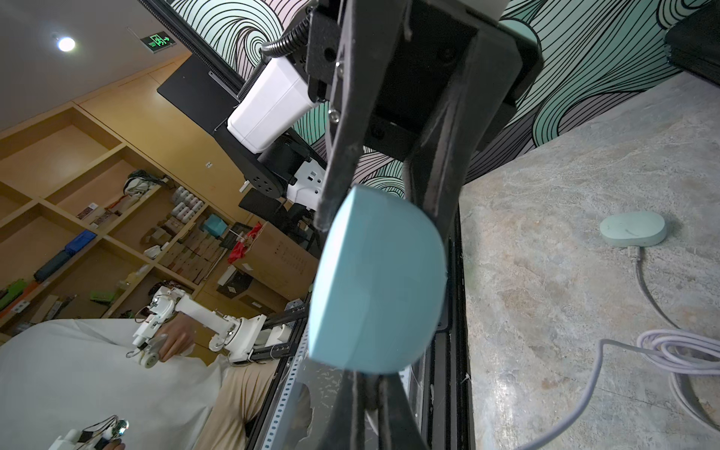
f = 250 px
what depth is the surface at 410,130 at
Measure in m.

0.136

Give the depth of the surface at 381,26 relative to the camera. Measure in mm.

84

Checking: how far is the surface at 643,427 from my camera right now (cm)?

24.3

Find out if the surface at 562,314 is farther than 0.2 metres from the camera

yes

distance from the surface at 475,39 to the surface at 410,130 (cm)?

4.8

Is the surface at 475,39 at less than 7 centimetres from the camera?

no

